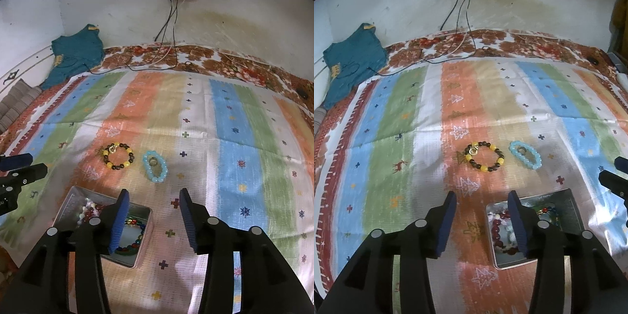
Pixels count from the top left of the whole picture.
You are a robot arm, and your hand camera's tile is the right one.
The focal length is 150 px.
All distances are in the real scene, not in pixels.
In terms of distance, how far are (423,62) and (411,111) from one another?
1.157ft

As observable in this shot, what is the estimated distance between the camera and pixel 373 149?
32.8cm

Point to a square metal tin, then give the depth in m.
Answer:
(574, 212), 0.184 m

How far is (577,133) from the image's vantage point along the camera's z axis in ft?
1.106

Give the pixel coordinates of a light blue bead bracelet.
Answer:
(525, 155)

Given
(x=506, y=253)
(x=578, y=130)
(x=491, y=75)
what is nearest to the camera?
(x=506, y=253)

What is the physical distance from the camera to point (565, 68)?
57.0 cm

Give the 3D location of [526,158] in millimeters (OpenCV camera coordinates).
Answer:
(116, 3, 307)

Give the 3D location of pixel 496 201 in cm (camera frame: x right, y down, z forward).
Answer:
(4.5, 7.8, 26.1)

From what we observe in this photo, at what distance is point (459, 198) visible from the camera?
0.261 m

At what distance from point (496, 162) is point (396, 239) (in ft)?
0.821

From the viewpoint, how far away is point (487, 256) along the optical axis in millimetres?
203

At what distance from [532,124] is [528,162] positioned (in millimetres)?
113

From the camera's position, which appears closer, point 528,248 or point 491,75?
point 528,248

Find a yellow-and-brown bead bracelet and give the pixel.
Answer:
(484,155)

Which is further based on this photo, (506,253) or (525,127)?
(525,127)

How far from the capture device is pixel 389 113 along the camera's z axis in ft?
1.302

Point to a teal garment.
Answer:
(352, 65)

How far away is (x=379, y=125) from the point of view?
37.3 cm

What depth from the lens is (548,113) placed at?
1.221 ft

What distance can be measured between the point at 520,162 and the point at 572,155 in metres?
0.138
